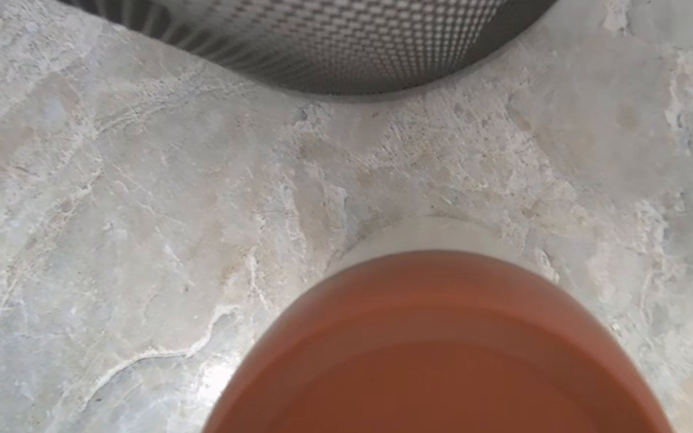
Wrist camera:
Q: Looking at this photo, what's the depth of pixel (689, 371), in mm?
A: Approximately 170 mm.
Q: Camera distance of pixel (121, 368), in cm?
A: 21.2 cm from the camera.
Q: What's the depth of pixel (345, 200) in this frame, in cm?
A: It's roughly 19.2 cm from the lens.
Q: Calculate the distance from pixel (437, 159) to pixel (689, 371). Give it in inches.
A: Approximately 4.9 in.
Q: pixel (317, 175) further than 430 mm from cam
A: no
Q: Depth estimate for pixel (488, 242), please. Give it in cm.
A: Roughly 18.2 cm.
